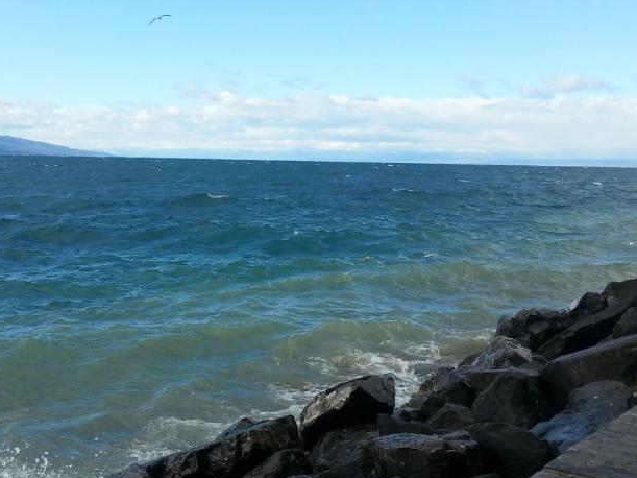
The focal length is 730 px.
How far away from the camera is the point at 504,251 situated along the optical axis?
2155 centimetres

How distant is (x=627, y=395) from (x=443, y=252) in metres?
15.8

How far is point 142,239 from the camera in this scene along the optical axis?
21803 mm

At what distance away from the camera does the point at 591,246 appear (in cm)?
2357

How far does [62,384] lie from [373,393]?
4435 millimetres

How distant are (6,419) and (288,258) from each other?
11458 millimetres

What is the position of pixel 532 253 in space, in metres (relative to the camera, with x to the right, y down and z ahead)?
(6.06, 0.40, 21.49)

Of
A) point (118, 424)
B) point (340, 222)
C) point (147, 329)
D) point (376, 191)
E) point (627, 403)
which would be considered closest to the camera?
point (627, 403)

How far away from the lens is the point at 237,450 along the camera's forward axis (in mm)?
5524

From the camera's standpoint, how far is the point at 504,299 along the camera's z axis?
15216mm

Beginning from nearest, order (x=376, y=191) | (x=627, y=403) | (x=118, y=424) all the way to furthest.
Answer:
(x=627, y=403) < (x=118, y=424) < (x=376, y=191)

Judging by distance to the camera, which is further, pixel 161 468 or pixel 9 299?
pixel 9 299

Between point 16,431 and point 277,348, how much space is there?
4196 mm

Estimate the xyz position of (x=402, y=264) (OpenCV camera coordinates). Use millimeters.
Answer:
(2067, 636, 18355)

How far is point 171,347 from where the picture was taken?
34.4ft

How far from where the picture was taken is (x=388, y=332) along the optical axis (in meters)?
11.9

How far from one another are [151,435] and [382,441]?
3.67 metres

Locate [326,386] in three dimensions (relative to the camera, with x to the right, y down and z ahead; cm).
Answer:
(9, 185, 918)

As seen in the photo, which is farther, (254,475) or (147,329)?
(147,329)

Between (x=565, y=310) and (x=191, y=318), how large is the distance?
622 cm

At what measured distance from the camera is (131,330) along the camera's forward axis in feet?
37.3

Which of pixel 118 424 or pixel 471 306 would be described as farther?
pixel 471 306

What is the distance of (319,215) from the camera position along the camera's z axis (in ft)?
102
